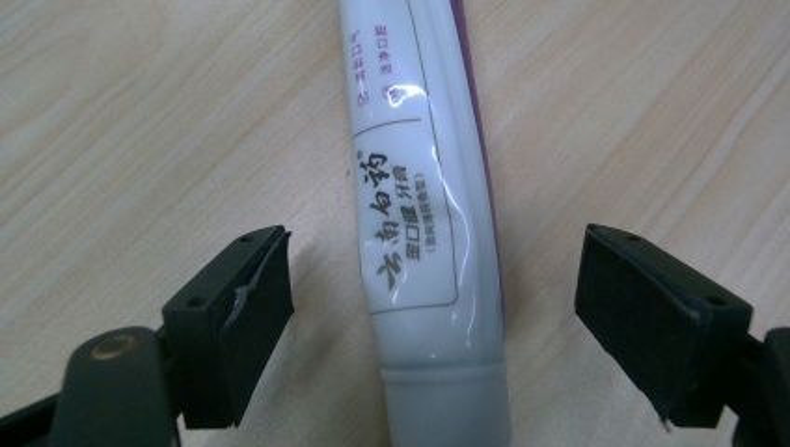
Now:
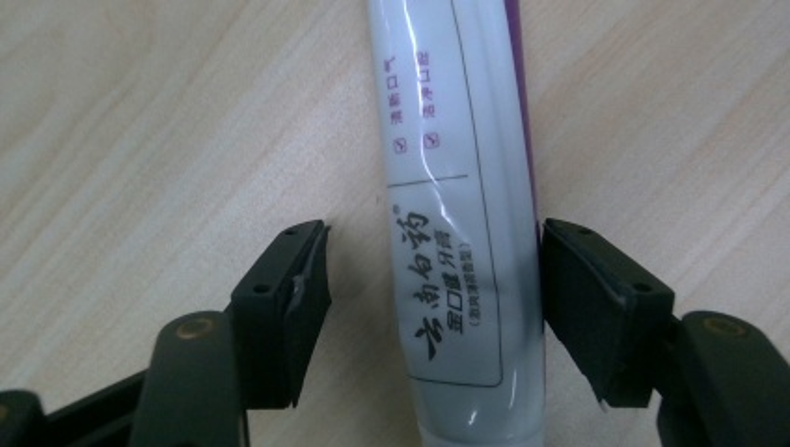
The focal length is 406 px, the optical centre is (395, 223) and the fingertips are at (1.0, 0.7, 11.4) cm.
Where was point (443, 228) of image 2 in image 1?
[400, 163]
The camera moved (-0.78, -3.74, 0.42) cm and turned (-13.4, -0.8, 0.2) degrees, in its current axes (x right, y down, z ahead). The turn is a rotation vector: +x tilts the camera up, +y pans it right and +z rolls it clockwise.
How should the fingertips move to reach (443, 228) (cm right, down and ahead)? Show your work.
Same point in image 1: (400, 163)
Lens distortion: small
Corrected for the turn = (400, 163) rotated by (13.4, 0.8, -0.2) degrees = (406, 60)
Disparity in y = 60 - 228 = -168 px
Pixels from centre = 60 - 223 = -163 px
Depth = (focal length · move down - pixels from centre · move ahead) / disparity = (406 · (-3.74) - (-163) · 0.42) / (-168) = (-1518.44 - (-68.46)) / (-168) = -1449.98 / (-168) = 8.6 cm
Right of the camera = (x - centre x) · depth / focal length = (443 - 395) · 8.6 / 406 = 1.0 cm
Down from the camera = (y - centre y) · depth / focal length = (228 - 223) · 8.6 / 406 = 0.1 cm
From the fingertips = (right, down, depth) - fingertips = (1.0, 0.1, 8.6) - (1.0, 0.7, 11.4) = (0.0, -0.6, -2.8) cm
Is that point where the fingertips would close? maybe
